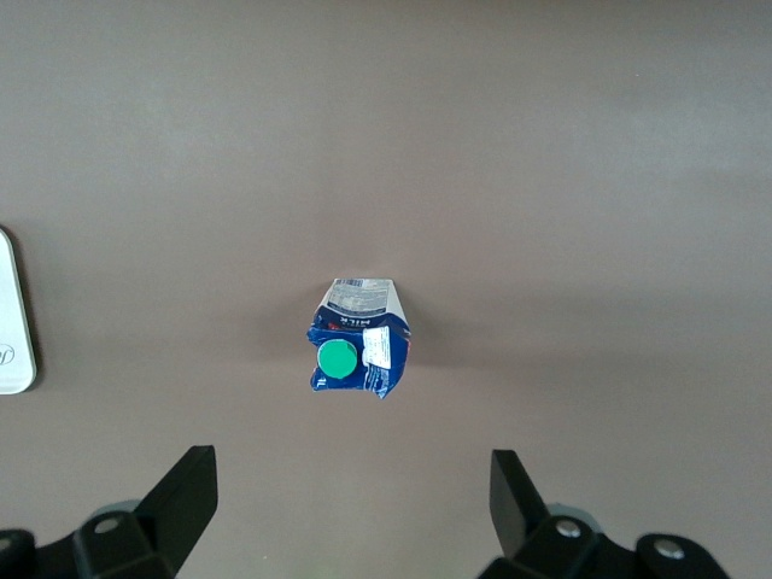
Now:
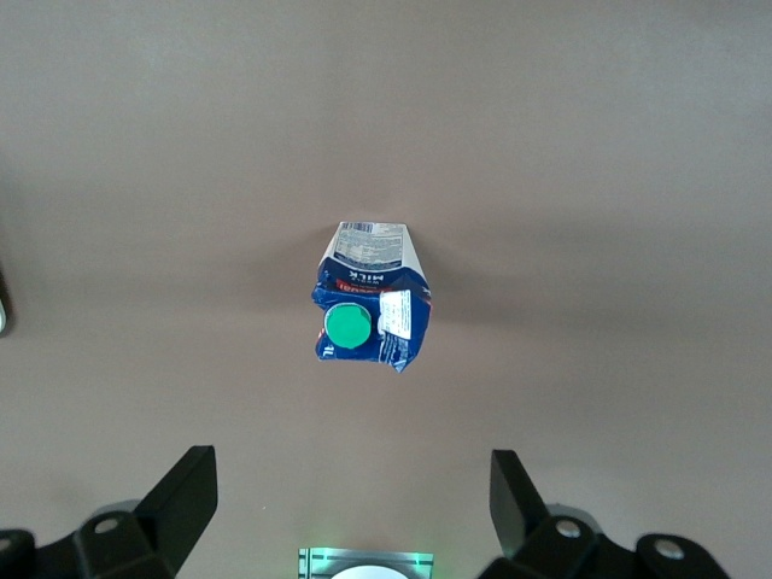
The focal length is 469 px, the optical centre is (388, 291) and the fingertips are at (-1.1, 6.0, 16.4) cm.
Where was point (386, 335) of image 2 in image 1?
[370, 367]
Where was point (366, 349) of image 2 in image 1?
[352, 379]
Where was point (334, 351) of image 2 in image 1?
[326, 382]
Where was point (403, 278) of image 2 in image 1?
[386, 321]
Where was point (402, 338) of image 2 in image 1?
[383, 368]
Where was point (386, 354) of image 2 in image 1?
[370, 382]
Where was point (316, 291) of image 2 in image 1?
[310, 330]
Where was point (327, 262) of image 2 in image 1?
[321, 309]
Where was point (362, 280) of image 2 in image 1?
[351, 324]
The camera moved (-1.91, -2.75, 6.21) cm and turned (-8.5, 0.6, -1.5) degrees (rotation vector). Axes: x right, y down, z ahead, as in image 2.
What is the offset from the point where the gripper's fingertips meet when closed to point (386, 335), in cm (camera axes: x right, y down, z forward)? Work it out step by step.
Match in image 1: (370, 367)
Lens distortion: small
With the camera's turn undone = (370, 367) rotated by (8.5, -0.6, 1.5) degrees = (364, 296)
Parallax in y = 296 − 335 = -39 px
Pixels from centre = 296 − 291 = 5 px
Depth = (focal length × move down − pixels from centre × move ahead) / parallax = (469 × (-2.75) − 5 × 6.21) / (-39) = (-1289.75 − 31.05) / (-39) = -1320.8 / (-39) = 33.9 cm
Right of the camera = (x − centre x) × depth / focal length = (386 − 388) × 33.9 / 469 = -0.1 cm
Down from the camera = (y − centre y) × depth / focal length = (335 − 291) × 33.9 / 469 = 3.2 cm
Offset = (right, down, depth) − fingertips = (-0.1, 3.2, 33.9) − (-1.1, 6.0, 16.4) = (1.0, -2.8, 17.5) cm
Between the fingers? no
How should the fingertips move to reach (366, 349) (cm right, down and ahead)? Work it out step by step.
Match in image 1: (352, 379)
Lens distortion: small
With the camera's turn undone = (352, 379) rotated by (8.5, -0.6, 1.5) degrees = (346, 307)
Parallax in y = 307 − 349 = -42 px
Pixels from centre = 307 − 291 = 16 px
Depth = (focal length × move down − pixels from centre × move ahead) / parallax = (469 × (-2.75) − 16 × 6.21) / (-42) = (-1289.75 − 99.36) / (-42) = -1389.11 / (-42) = 33.1 cm
Right of the camera = (x − centre x) × depth / focal length = (366 − 388) × 33.1 / 469 = -1.6 cm
Down from the camera = (y − centre y) × depth / focal length = (349 − 291) × 33.1 / 469 = 4.1 cm
Offset = (right, down, depth) − fingertips = (-1.6, 4.1, 33.1) − (-1.1, 6.0, 16.4) = (-0.5, -1.9, 16.7) cm
Between the fingers? no
